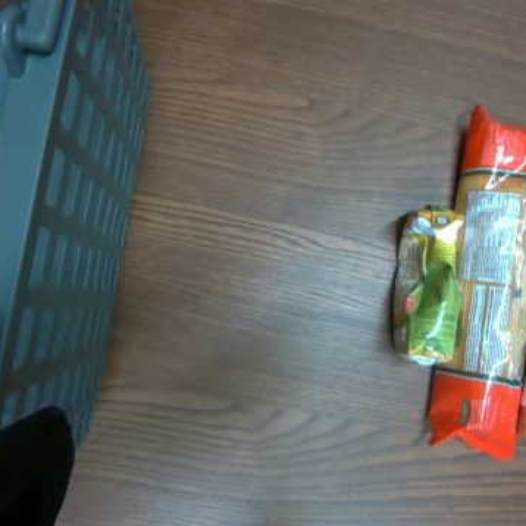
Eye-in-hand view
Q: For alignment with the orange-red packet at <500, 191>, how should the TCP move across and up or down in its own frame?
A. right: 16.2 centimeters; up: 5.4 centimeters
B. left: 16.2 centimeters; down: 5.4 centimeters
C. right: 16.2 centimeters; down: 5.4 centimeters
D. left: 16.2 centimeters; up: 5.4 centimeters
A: C. right: 16.2 centimeters; down: 5.4 centimeters
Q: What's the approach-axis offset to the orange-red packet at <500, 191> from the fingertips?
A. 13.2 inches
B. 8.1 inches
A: A. 13.2 inches
